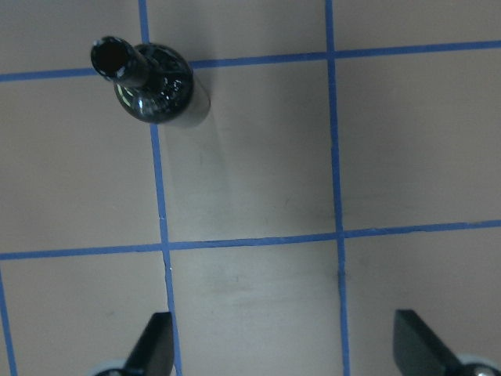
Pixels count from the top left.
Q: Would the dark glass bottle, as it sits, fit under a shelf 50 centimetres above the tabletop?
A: yes
